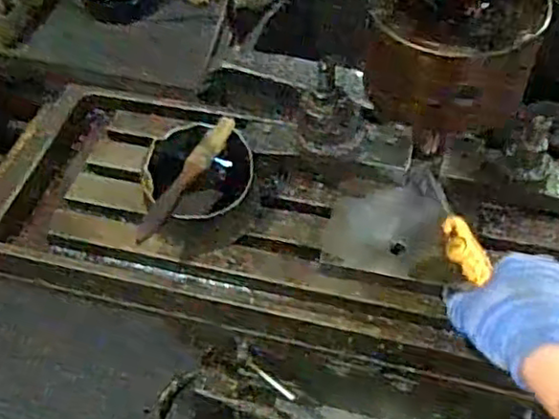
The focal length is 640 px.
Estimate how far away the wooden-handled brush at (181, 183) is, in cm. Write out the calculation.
Edge pixels: (232, 119), (136, 240)
Real size parallel to the image plane ~ 13.9 cm
Apparent size = sqrt((232 - 136)**2 + (240 - 119)**2) = 154 px
Distance = focal length * real size / apparent size = 640 * 13.9 / 154 = 57.8 cm
